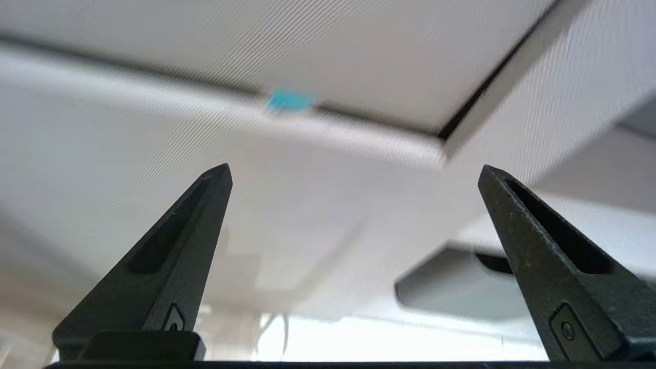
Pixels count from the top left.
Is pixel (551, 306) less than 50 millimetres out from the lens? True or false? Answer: False.
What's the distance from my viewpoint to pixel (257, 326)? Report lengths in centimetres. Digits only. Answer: 64.9
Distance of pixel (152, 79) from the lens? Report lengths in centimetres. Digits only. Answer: 16.4
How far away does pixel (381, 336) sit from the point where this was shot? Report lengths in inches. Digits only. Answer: 26.9
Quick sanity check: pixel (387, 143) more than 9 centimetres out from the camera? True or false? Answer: True.
